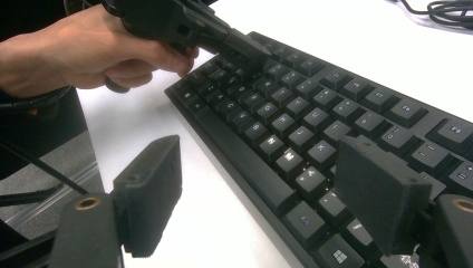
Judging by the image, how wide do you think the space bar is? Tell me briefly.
About 0.7 inches, judging by the image.
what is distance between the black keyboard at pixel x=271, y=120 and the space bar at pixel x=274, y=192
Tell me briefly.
Roughly 2.4 inches in a straight line.
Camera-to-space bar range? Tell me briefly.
Roughly 5.9 inches from the viewpoint.
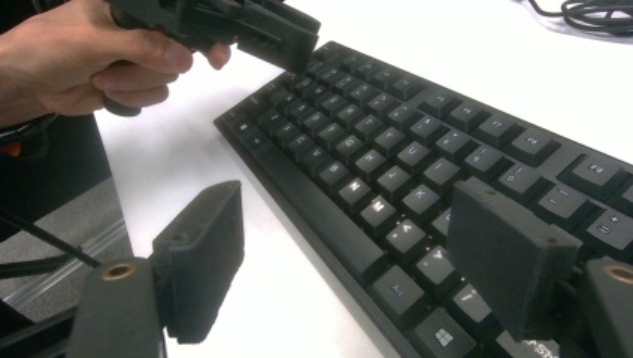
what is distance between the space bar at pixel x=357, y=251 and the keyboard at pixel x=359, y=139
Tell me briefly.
Roughly 2.8 inches in a straight line.
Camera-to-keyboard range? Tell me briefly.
Roughly 7.7 inches from the viewpoint.
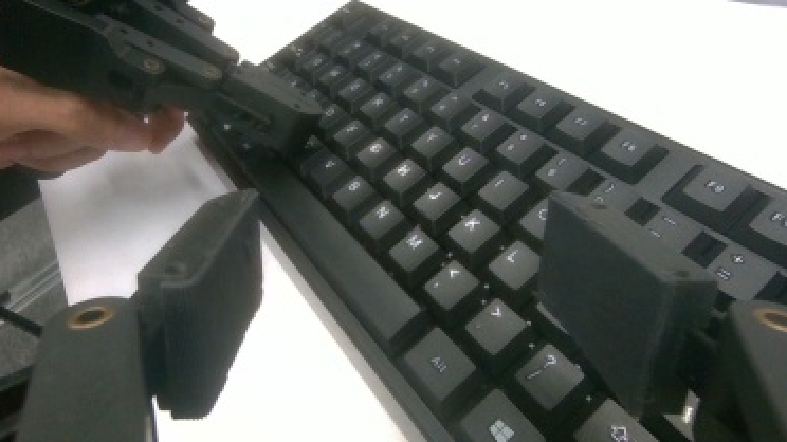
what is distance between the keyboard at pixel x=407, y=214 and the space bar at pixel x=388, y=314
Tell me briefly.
Roughly 1.6 inches in a straight line.
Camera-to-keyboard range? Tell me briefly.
Roughly 6.9 inches from the viewpoint.
